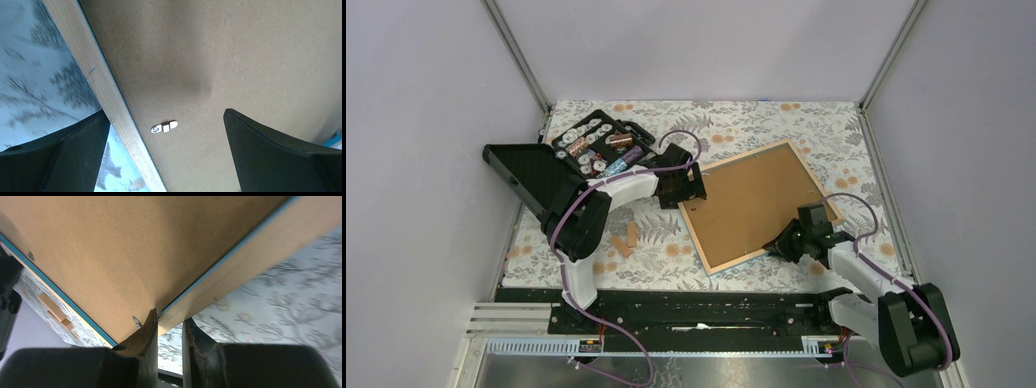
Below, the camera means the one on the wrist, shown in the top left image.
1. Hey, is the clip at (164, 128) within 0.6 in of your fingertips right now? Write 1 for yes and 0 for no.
0
